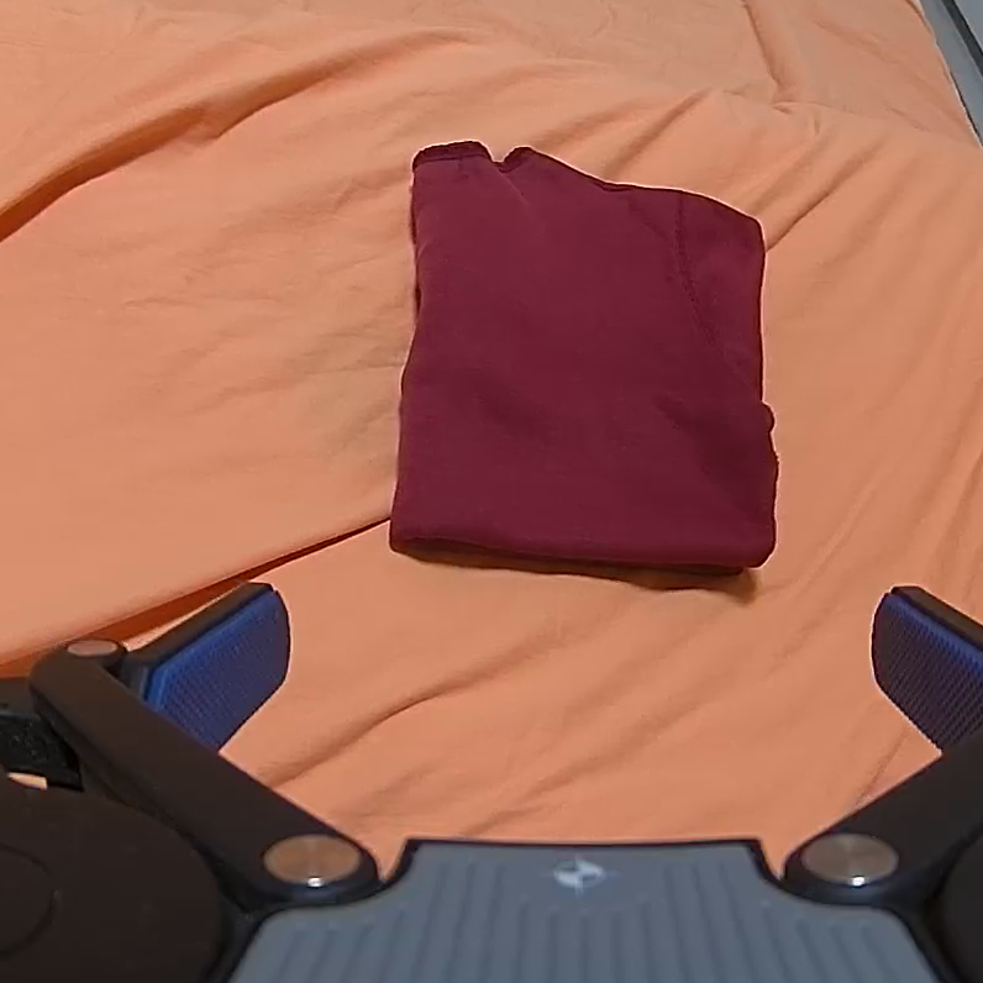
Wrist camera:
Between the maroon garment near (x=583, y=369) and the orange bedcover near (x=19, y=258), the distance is 331 millimetres.
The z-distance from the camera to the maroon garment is 495 millimetres.
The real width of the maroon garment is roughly 196 millimetres.
